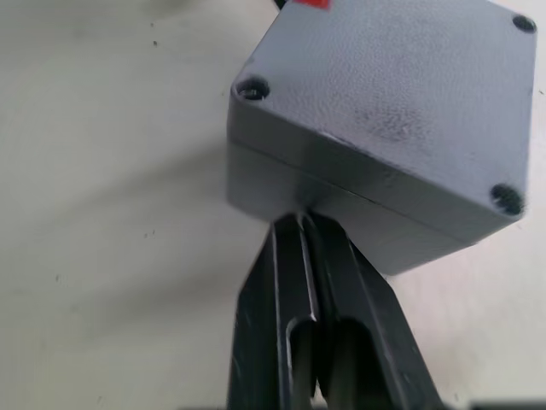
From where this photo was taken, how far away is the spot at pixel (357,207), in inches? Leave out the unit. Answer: 3.4
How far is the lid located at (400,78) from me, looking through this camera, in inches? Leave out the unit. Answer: 3.3
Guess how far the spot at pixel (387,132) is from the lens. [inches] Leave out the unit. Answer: 3.0
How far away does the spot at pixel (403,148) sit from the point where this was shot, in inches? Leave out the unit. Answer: 2.9
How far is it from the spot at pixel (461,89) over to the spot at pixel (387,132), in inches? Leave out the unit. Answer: 1.2
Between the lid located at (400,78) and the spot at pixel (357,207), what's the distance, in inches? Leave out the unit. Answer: 1.4
